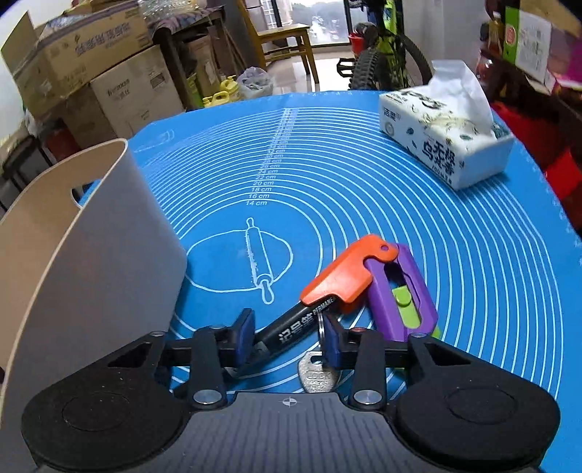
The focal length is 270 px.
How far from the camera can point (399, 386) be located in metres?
0.132

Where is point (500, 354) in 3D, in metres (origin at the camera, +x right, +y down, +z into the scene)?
(0.140, 0.065, 0.131)

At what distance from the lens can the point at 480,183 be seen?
220 mm

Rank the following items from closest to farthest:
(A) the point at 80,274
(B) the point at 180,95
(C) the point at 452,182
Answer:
(A) the point at 80,274, (C) the point at 452,182, (B) the point at 180,95

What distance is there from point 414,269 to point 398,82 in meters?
0.670

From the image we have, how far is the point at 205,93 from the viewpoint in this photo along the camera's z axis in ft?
3.993

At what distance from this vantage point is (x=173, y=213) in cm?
27.6

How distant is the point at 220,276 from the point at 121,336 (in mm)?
98

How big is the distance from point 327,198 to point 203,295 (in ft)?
0.447

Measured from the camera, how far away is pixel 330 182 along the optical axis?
0.255m

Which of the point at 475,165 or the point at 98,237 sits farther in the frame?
the point at 475,165

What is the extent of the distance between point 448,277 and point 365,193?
0.108m

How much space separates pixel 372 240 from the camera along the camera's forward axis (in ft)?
0.591

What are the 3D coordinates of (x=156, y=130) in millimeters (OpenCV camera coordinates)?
(-264, -248, 452)

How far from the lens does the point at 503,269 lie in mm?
165

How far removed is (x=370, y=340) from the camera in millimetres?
89

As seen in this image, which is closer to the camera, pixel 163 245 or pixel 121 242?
pixel 121 242

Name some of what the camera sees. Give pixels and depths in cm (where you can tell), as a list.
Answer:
- key (316,374): 12.9 cm
- purple-green toy (404,295): 15.7 cm
- black marker (291,329): 15.9 cm
- bicycle (385,61)
- tissue pack (443,134): 19.7 cm
